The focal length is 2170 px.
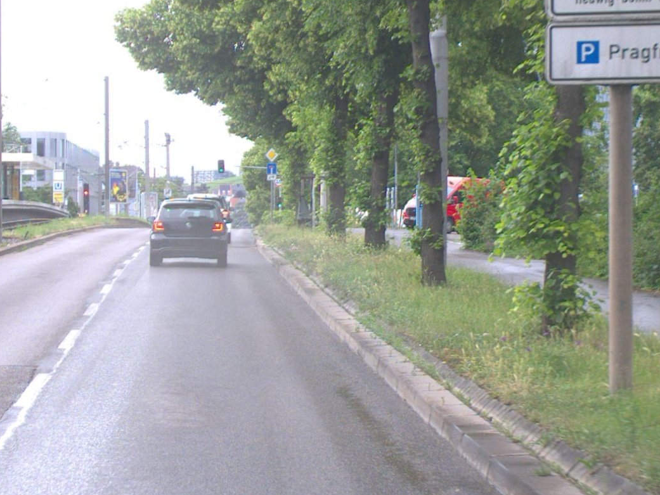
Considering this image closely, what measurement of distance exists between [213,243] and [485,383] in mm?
28032

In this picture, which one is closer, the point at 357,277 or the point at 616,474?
the point at 616,474

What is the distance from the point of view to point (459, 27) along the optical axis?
38717 mm

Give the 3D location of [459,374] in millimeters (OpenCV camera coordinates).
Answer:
(1096, 1067, 18381)

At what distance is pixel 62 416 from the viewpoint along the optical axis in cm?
1646

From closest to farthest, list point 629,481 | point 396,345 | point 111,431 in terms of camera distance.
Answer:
point 629,481, point 111,431, point 396,345

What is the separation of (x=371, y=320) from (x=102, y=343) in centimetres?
409

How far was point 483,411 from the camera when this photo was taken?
1610cm

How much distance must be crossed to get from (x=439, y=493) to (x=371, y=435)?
304cm

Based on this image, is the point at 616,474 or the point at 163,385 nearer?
the point at 616,474

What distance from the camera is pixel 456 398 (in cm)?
1702

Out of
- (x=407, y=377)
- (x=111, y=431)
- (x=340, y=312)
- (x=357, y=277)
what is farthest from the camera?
(x=357, y=277)

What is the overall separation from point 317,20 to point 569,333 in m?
31.1

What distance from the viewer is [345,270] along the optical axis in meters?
36.3

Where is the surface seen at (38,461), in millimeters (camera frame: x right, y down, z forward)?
(-1820, 1328, 13587)

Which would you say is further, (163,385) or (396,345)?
(396,345)

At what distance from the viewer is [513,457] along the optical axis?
43.7 ft

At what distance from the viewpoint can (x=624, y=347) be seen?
19790 millimetres

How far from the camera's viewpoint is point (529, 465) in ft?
42.7

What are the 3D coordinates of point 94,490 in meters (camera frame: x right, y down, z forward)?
(-1.37, 1.40, 12.58)

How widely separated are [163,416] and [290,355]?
19.8ft

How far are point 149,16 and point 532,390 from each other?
190ft

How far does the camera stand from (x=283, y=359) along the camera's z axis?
73.0 feet
